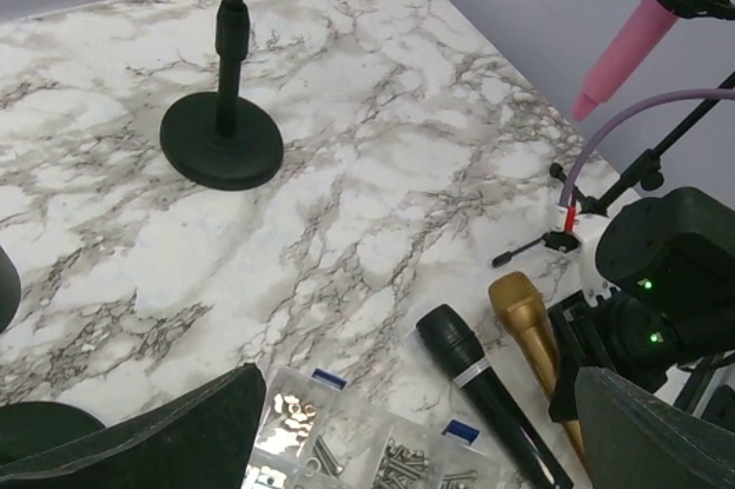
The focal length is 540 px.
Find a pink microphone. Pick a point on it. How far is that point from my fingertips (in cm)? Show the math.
Where the fingertips would meet: pixel (422, 382), depth ≈ 14.9 cm
Pink microphone: pixel (650, 24), depth ≈ 43.2 cm
Ahead = object depth − fingertip depth = 43.2 − 14.9 = 28.3 cm
Right of the fingertips ≈ 17.1 cm
Down from the fingertips ≈ -25.3 cm
Straight-line distance = √(ahead² + right² + down²) = √(28.3² + 17.1² + (-25.3)²) = 41.6 cm
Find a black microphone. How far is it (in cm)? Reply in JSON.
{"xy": [452, 343], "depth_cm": 47.7}
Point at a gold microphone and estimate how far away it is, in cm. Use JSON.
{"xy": [517, 301], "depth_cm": 49.8}
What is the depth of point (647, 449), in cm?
9.8
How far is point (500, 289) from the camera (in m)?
0.507
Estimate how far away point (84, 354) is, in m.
0.394
